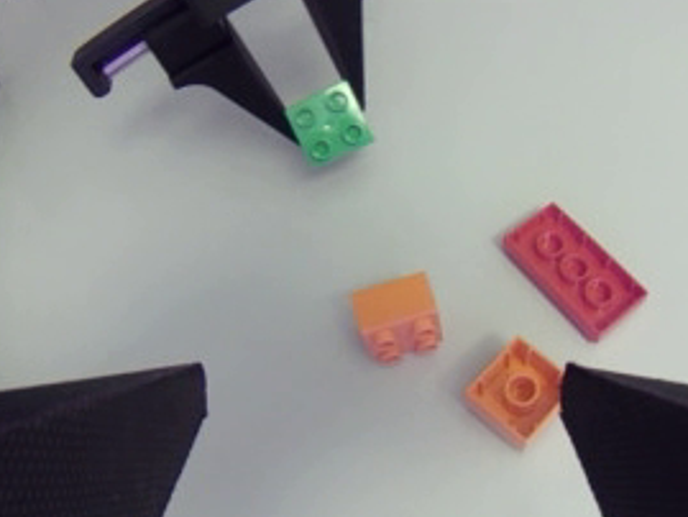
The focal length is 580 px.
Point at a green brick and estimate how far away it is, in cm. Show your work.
Position in the image: (326, 116)
Endpoints: (297, 139), (359, 110)
Span in pixels = √((359 - 297)² + (139 - 110)²) = 68 px
True span ≈ 3.1 cm
Depth = focal length · true span / span in pixels = 580 · 3.1 / 68 = 26.4 cm
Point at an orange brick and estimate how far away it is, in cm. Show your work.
Position in the image: (395, 308)
Endpoints: (362, 330), (435, 307)
Span in pixels = √((435 - 362)² + (330 - 307)²) = 77 px
True span ≈ 3.0 cm
Depth = focal length · true span / span in pixels = 580 · 3.0 / 77 = 22.6 cm
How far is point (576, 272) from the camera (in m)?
0.250
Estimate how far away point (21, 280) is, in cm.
30.7
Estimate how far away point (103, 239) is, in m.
0.313
